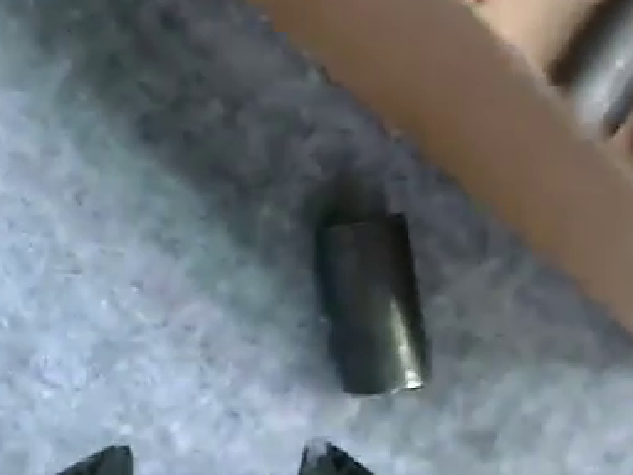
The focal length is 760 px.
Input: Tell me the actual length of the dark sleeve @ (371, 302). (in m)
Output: 0.035 m
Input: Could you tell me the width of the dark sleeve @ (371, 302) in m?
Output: 0.019 m
